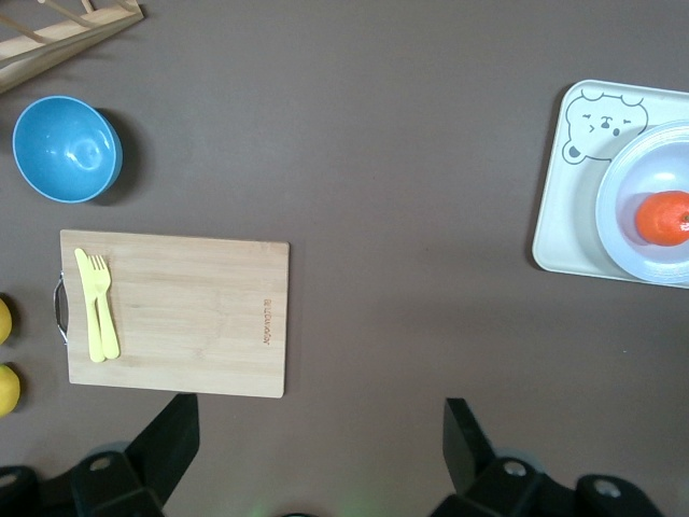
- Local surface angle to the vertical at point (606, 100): 89°
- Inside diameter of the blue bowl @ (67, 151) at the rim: 12.5 cm
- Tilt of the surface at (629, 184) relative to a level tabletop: 1°
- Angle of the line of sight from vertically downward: 9°
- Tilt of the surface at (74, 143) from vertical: 77°
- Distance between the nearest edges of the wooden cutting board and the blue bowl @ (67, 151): 4.6 cm
